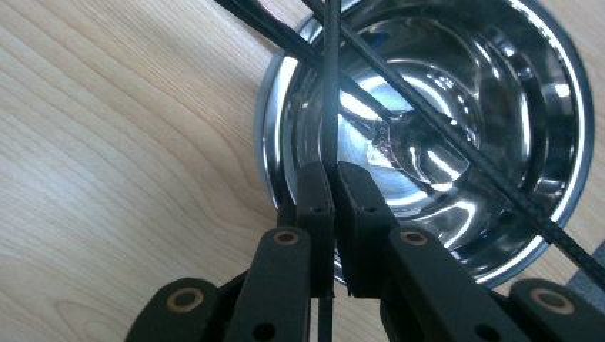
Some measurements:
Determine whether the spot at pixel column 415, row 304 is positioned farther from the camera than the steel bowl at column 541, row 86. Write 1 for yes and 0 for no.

0

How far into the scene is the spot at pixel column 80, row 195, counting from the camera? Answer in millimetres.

167 millimetres

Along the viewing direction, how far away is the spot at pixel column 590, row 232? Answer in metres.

0.187 metres

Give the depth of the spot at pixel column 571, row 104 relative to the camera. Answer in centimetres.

12.8 centimetres

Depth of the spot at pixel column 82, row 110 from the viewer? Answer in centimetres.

16.3 centimetres

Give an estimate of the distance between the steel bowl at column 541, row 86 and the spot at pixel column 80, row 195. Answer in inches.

9.2 inches

